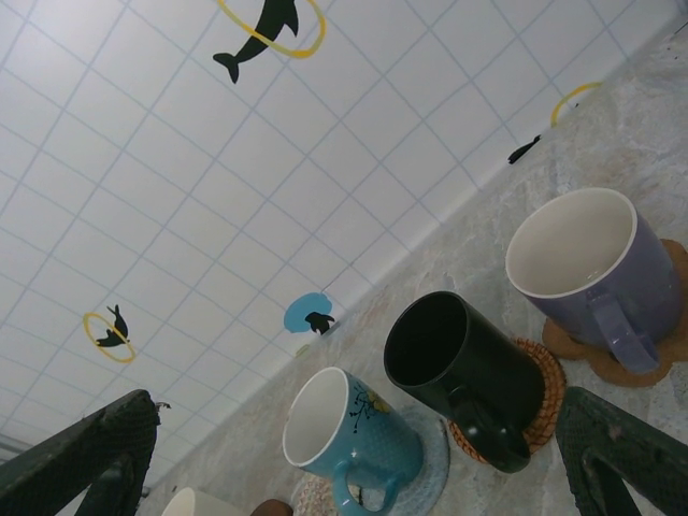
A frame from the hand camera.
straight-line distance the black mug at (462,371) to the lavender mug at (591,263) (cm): 14.2
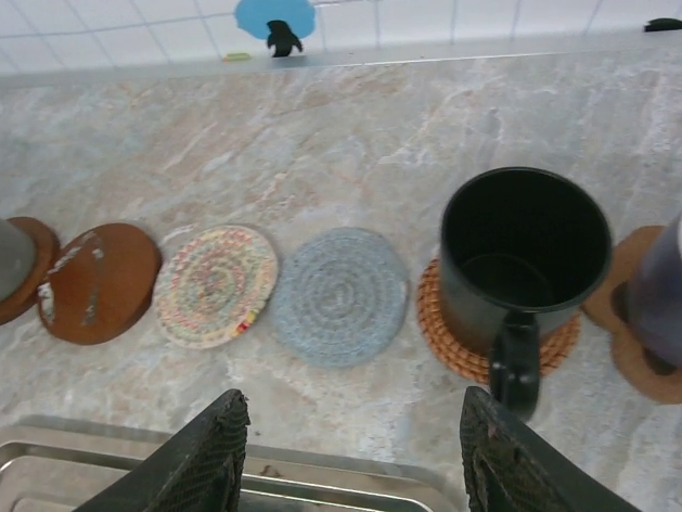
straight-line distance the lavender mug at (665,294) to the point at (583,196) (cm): 6.9
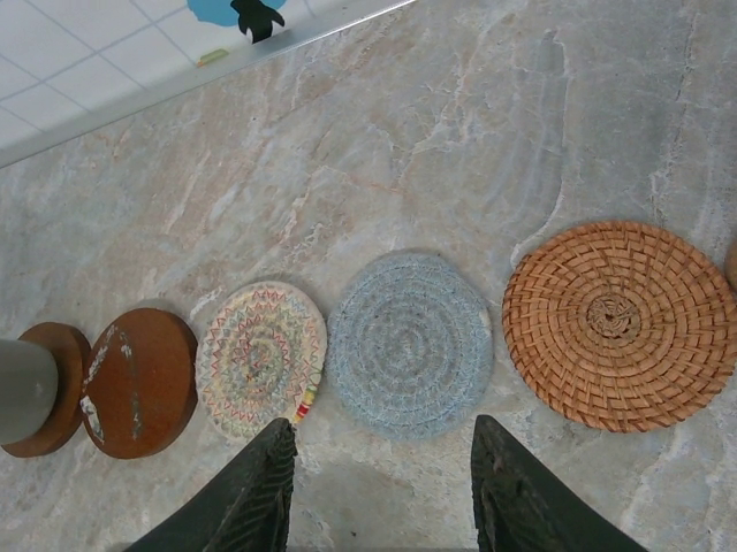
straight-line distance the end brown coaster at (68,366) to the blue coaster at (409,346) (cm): 28.4
